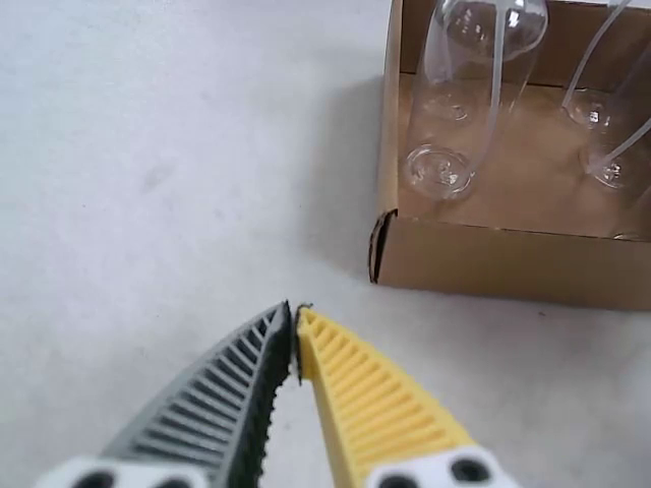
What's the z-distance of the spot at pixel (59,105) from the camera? 0.286 m
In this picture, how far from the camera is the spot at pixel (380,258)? 0.184 m
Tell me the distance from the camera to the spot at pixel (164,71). 0.308 m
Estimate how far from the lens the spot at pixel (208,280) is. 0.210 m
